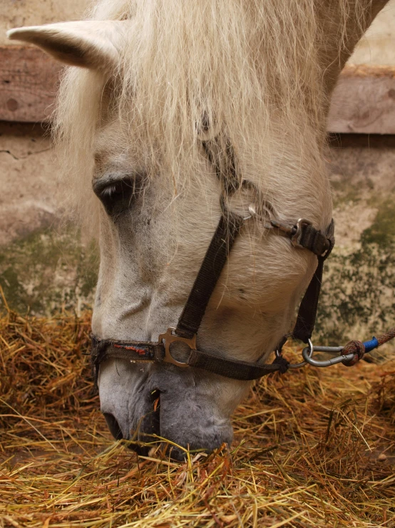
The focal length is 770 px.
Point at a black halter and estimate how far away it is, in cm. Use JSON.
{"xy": [209, 281], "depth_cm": 96.0}
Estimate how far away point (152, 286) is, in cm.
100.9
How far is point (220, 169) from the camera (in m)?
0.94
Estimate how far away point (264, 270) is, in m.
0.96
